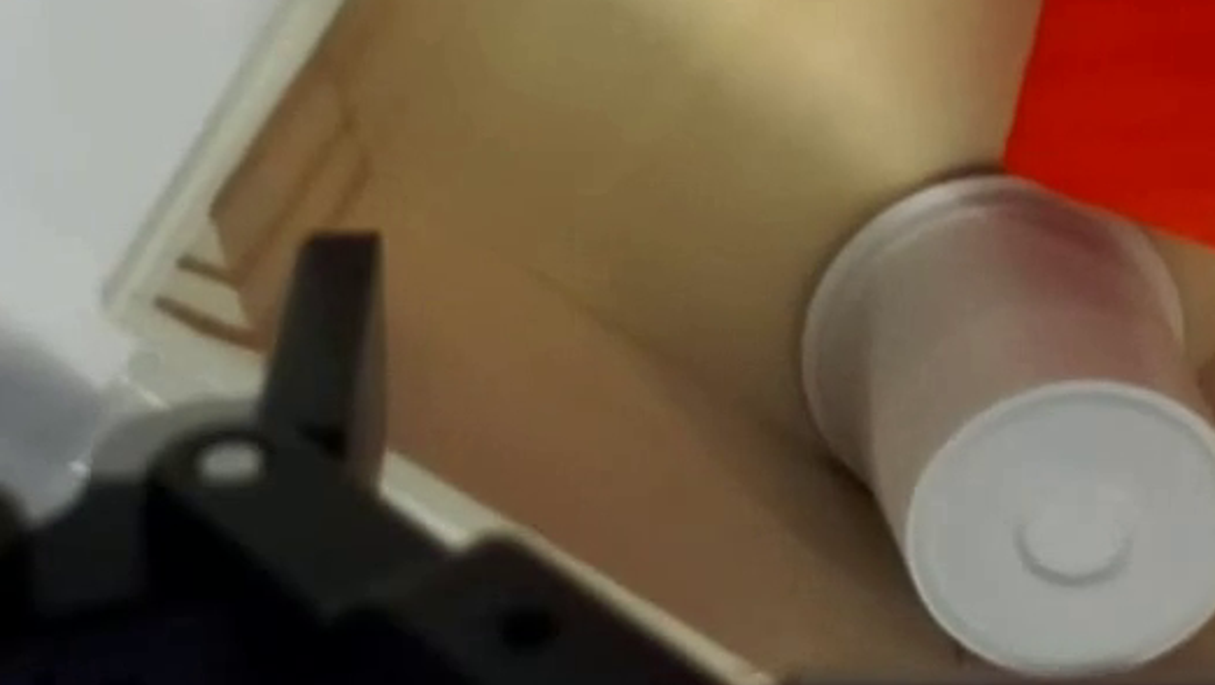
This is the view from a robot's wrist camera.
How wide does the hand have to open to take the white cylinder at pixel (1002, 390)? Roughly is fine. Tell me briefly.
Looks like 4 cm.
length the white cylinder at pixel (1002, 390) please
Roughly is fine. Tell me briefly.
I'd guess 6 cm.
